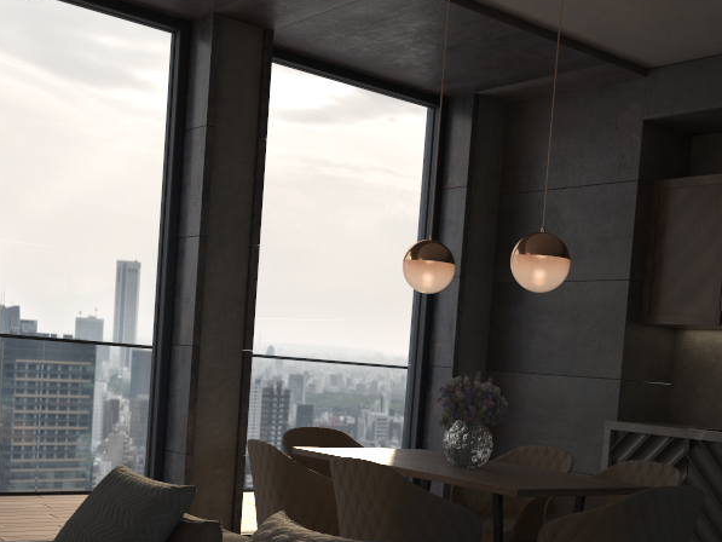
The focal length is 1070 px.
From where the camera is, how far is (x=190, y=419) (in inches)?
234

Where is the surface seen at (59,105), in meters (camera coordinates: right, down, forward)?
(-1.56, -0.84, 5.90)

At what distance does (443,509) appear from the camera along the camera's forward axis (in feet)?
12.0

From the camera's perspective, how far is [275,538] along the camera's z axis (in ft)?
8.97

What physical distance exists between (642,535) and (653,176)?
137 inches

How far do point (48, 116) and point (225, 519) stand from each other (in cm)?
236

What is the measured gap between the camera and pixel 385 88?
7.13 m

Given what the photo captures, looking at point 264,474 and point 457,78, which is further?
point 457,78

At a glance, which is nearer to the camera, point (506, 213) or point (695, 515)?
point (695, 515)

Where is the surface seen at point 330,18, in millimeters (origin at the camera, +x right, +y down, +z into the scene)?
(-152, -1332, 6041)

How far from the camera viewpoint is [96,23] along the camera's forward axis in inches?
238

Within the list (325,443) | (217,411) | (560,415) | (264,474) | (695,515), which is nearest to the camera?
(695,515)

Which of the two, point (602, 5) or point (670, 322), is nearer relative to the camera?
point (602, 5)

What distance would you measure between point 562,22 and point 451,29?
598 millimetres

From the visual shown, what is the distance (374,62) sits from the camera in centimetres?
678

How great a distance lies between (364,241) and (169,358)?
158cm

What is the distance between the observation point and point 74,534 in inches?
125

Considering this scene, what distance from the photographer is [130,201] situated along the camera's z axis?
611 centimetres

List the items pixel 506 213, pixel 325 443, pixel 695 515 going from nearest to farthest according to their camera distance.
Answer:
pixel 695 515 → pixel 325 443 → pixel 506 213

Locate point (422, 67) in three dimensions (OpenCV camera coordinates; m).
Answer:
(0.38, -1.22, 6.77)

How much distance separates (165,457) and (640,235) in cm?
310

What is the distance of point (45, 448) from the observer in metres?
5.76

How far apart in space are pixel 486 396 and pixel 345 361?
2.58 m
